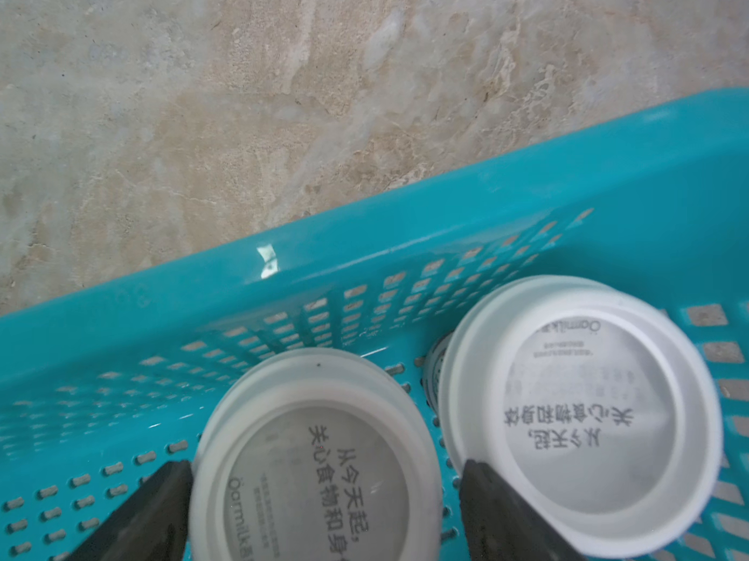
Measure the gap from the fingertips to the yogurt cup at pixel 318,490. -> 1.1 cm
